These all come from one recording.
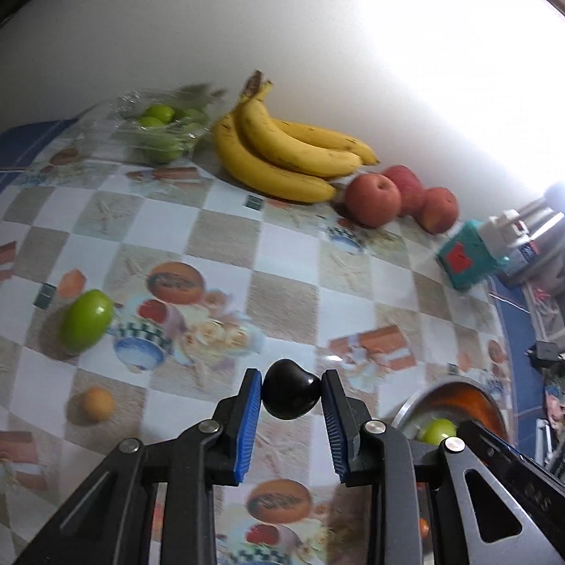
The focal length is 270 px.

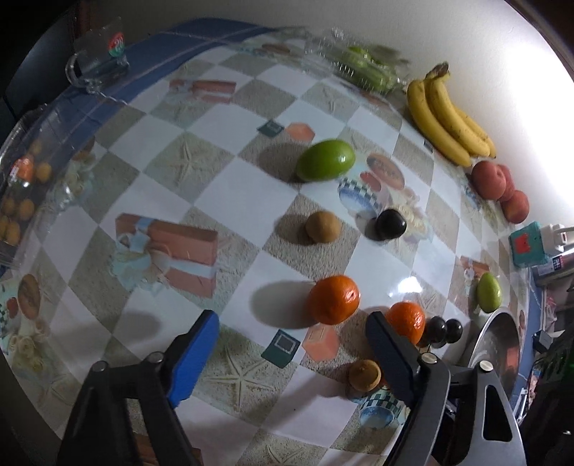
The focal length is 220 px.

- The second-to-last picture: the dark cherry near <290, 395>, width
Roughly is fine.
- 29 mm, roughly.
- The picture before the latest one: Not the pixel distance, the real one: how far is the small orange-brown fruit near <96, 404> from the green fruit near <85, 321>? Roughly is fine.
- Somewhere around 60 mm.
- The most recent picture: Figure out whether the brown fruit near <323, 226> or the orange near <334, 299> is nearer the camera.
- Pretty sure it's the orange.
